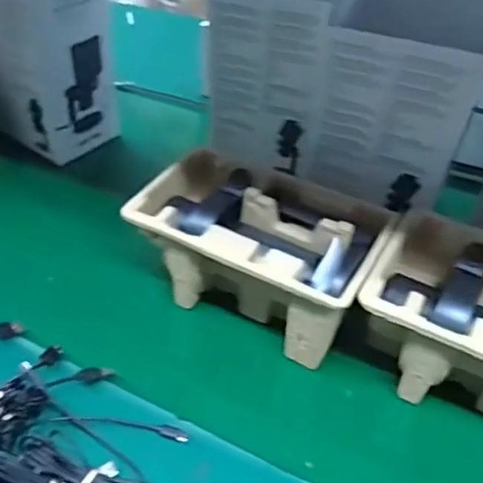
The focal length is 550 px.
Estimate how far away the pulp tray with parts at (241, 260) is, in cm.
54.6
